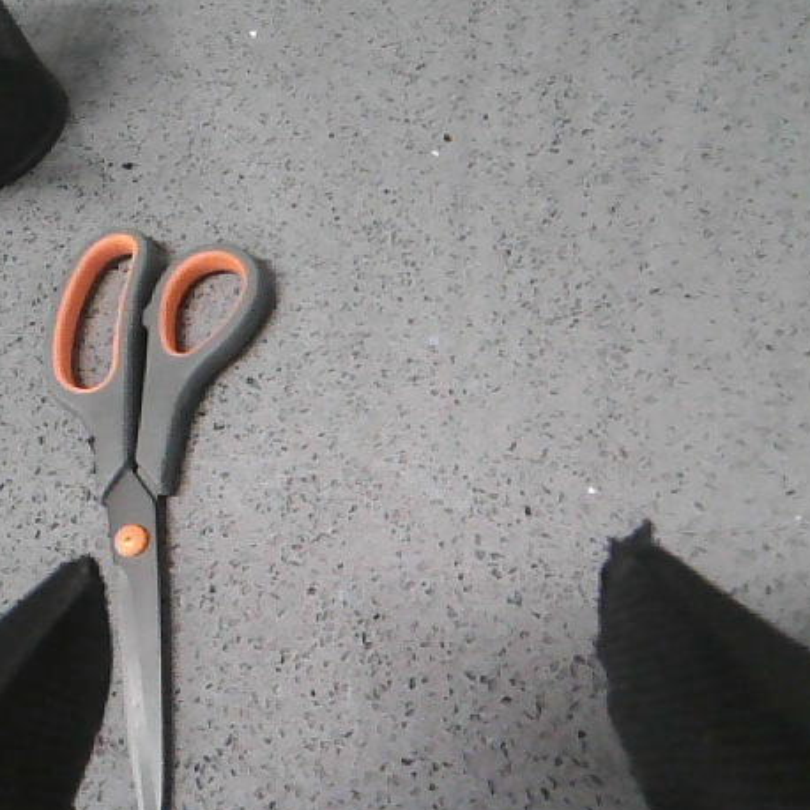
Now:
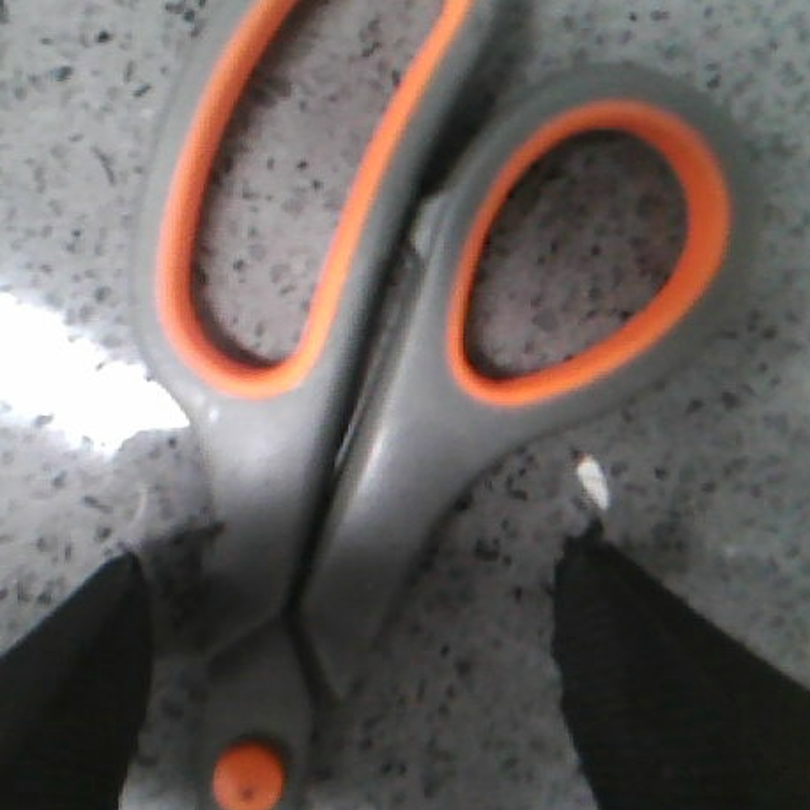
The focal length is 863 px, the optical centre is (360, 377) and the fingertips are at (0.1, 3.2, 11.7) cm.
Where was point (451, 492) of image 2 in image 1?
[179, 389]
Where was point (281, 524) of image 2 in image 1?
[117, 430]
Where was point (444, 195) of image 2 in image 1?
[150, 303]
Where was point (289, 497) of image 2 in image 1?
[118, 419]
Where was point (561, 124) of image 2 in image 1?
[183, 269]
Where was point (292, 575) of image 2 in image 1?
[127, 447]
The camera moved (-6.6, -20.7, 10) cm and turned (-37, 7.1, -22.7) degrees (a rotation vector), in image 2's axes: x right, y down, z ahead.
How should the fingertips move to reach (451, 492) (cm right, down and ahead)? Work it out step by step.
In image 1: (179, 389)
Lens distortion: small
Without the rotation = (179, 389) rotated by (37, -7.1, 22.7) degrees = (144, -385)
Disparity in y = -385 - 492 = -877 px
Pixels from centre = -385 - 377 = -762 px
Depth = (focal length × move down - pixels from centre × move ahead) / disparity = (863 × (-20.7) - (-762) × 10) / (-877) = (-17864.1 - (-7620)) / (-877) = -10244.1 / (-877) = 11.7 cm
Right of the camera = (x - centre x) × depth / focal length = (451 - 360) × 11.7 / 863 = 1.2 cm
Down from the camera = (y - centre y) × depth / focal length = (492 - 377) × 11.7 / 863 = 1.6 cm
Offset = (right, down, depth) - fingertips = (1.2, 1.6, 11.7) - (0.1, 3.2, 11.7) = (1.1, -1.6, 0.0) cm
If I closed now, would that point be between the fingertips? maybe
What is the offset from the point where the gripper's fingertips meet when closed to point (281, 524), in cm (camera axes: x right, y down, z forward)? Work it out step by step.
In image 1: (117, 430)
Lens distortion: small
Without the rotation = (117, 430) rotated by (37, -7.1, 22.7) degrees = (51, -362)
Disparity in y = -362 - 524 = -886 px
Pixels from centre = -362 - 377 = -739 px
Depth = (focal length × move down - pixels from centre × move ahead) / disparity = (863 × (-20.7) - (-739) × 10) / (-886) = (-17864.1 - (-7390)) / (-886) = -10474.1 / (-886) = 11.8 cm
Right of the camera = (x - centre x) × depth / focal length = (281 - 360) × 11.8 / 863 = -1.1 cm
Down from the camera = (y - centre y) × depth / focal length = (524 - 377) × 11.8 / 863 = 2.0 cm
Offset = (right, down, depth) - fingertips = (-1.1, 2.0, 11.8) - (0.1, 3.2, 11.7) = (-1.2, -1.2, 0.1) cm
If I closed now, would that point be between the fingertips? maybe
